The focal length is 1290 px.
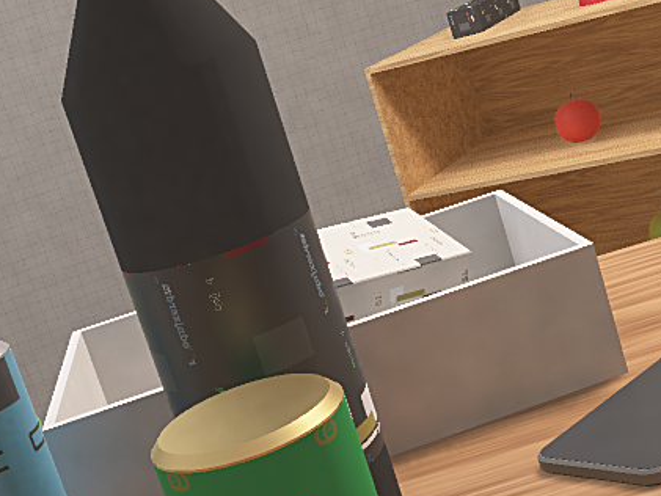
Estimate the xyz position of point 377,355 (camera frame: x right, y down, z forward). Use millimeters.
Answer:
(25, 56, 674)

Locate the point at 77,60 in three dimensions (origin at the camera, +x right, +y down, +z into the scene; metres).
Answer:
(-0.105, -0.078, 0.540)

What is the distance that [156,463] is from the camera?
0.465 m

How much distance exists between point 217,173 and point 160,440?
11.6cm

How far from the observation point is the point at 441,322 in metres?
0.675

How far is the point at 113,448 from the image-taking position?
0.667 metres

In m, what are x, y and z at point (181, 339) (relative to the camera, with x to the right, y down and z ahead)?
(-0.063, 0.039, 0.552)

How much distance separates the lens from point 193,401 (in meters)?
0.561

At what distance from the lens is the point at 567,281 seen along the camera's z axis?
67.9 cm

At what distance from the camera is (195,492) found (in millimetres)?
451

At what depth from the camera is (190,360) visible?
55.3 cm

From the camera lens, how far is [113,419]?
0.664 metres

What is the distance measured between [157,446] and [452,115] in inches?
57.44

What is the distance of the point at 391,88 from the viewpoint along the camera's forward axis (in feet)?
5.709

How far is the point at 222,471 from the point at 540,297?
11.11 inches
